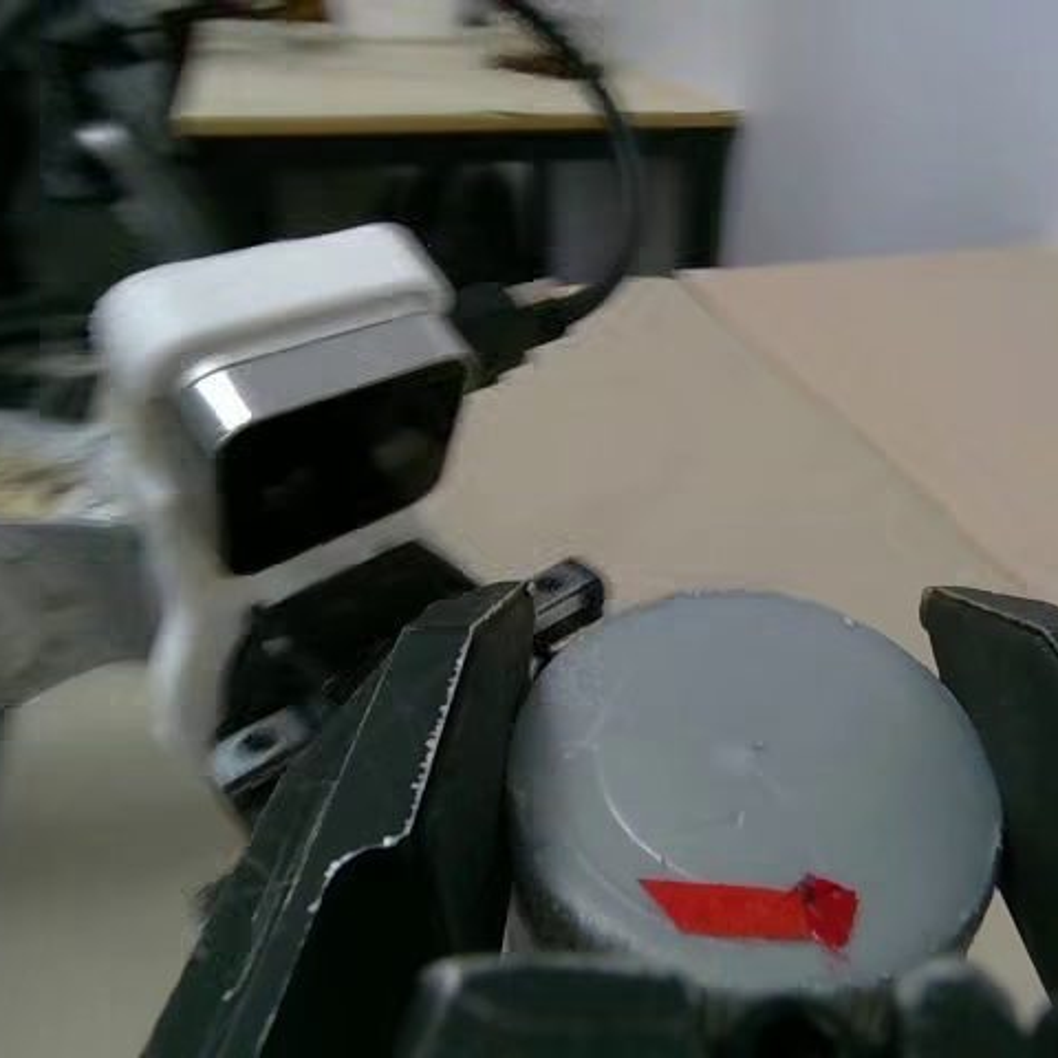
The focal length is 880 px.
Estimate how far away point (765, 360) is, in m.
0.569
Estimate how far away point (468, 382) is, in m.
0.135
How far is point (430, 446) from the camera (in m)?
0.141
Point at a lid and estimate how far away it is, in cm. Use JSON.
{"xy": [743, 750], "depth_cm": 8.0}
